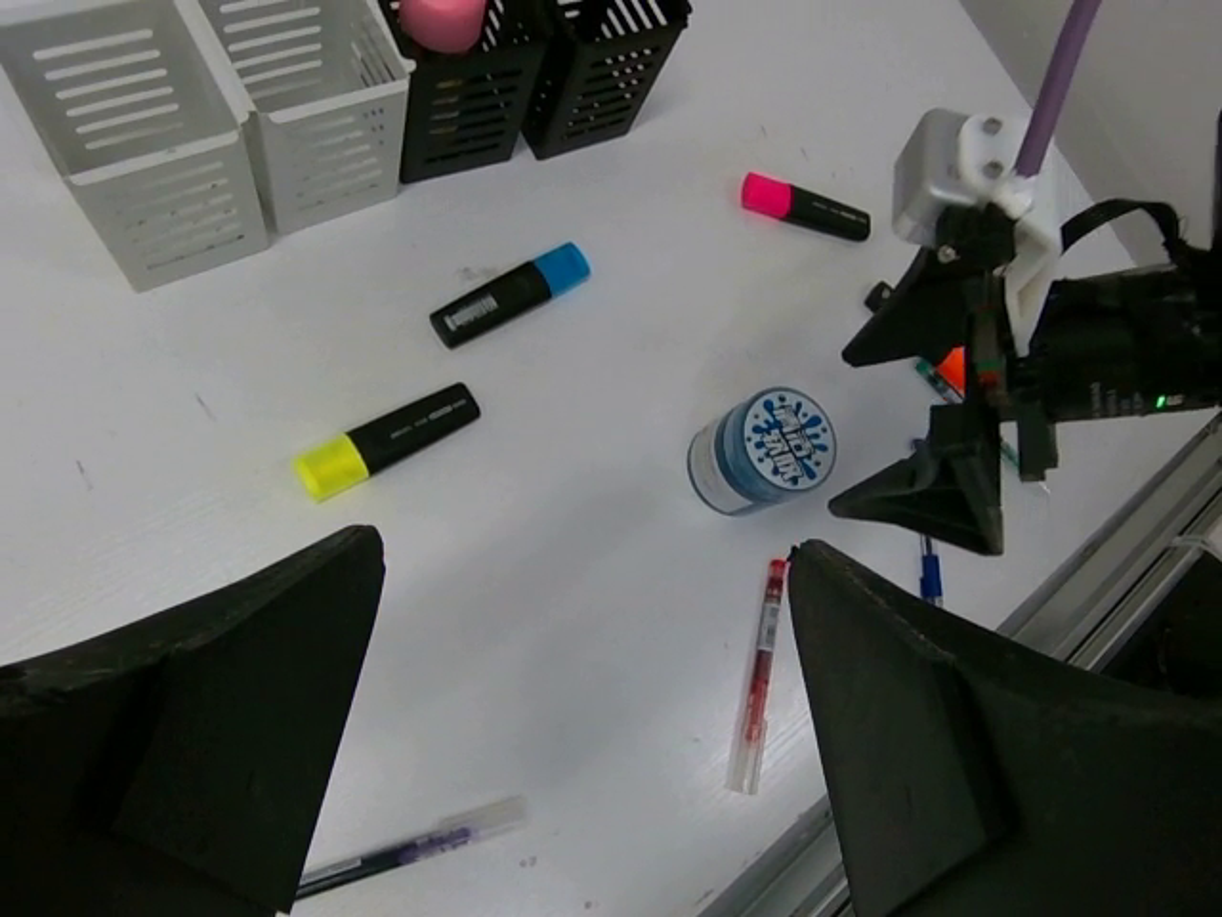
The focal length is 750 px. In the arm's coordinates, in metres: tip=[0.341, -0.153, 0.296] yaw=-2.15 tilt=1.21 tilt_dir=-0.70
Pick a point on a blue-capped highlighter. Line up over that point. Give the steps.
Blue-capped highlighter: pixel (520, 291)
Where the gripper would land: (437, 645)
Offset right in the picture ≈ 0.030 m
Offset up in the picture ≈ 0.210 m
Picture right, in the arm's axes = (cos(yaw), sin(yaw)) = (cos(-2.15), sin(-2.15)) = (-0.547, -0.837)
Picture up, in the arm's axes = (-sin(yaw), cos(yaw)) = (0.837, -0.547)
Move = offset right * picture right + offset up * picture up = 0.030 * (-0.547, -0.837) + 0.210 * (0.837, -0.547) = (0.159, -0.140) m
New position = tip + move = (0.341, -0.153) + (0.159, -0.140) = (0.500, -0.293) m
Length of the move = sqrt(0.159^2 + (-0.140)^2) = 0.212 m
Lined up before the move (within 0.02 m)? 0.212 >= 0.02, so no
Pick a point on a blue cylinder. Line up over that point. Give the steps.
Blue cylinder: pixel (760, 457)
Where the gripper would land: (437, 645)
Offset right in the picture ≈ 0.162 m
Offset up in the picture ≈ 0.103 m
Picture right, in the arm's axes = (cos(yaw), sin(yaw)) = (cos(-2.15), sin(-2.15)) = (-0.547, -0.837)
Picture up, in the arm's axes = (-sin(yaw), cos(yaw)) = (0.837, -0.547)
Move = offset right * picture right + offset up * picture up = 0.162 * (-0.547, -0.837) + 0.103 * (0.837, -0.547) = (-0.002, -0.192) m
New position = tip + move = (0.341, -0.153) + (-0.002, -0.192) = (0.339, -0.345) m
Length of the move = sqrt((-0.002)^2 + (-0.192)^2) = 0.192 m
Lined up before the move (within 0.02 m)? 0.192 >= 0.02, so no
